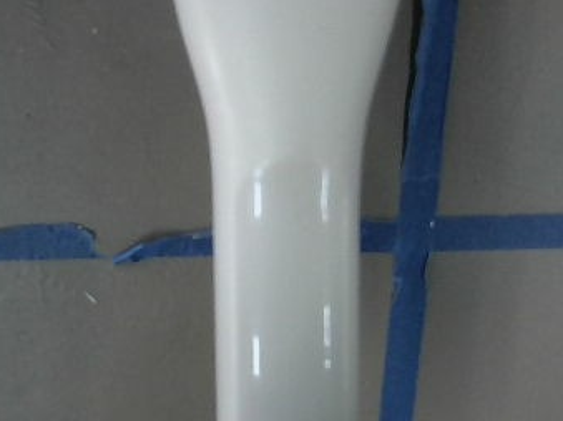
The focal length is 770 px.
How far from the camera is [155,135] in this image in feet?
0.62

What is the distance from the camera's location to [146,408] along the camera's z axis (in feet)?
0.71

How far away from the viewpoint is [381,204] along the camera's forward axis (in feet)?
0.66

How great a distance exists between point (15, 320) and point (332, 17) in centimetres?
12.8

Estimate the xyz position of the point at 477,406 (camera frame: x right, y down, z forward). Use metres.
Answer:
(0.057, 0.058, 0.227)

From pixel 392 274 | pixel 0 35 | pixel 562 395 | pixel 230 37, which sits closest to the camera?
pixel 230 37

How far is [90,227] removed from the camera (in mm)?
195

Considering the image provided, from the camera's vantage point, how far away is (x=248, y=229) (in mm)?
124

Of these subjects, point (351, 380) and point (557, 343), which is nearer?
point (351, 380)

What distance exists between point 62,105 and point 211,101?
7.0cm

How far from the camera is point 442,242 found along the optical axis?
207 mm

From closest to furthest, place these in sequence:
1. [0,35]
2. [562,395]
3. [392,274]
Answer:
[0,35] → [392,274] → [562,395]

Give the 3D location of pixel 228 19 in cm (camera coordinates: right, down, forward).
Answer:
(-0.8, -3.0, 12.1)

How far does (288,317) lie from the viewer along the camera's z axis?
4.90 inches

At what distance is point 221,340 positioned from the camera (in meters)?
0.13

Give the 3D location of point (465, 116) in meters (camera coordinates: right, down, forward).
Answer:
(0.046, -0.023, 0.195)

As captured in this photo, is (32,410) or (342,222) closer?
(342,222)

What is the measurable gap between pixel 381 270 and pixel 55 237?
3.39 inches

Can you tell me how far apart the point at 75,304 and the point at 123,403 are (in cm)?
3.4

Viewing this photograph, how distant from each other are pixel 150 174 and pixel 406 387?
0.10 meters

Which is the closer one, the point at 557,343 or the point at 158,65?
the point at 158,65

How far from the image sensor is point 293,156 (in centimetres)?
12.2
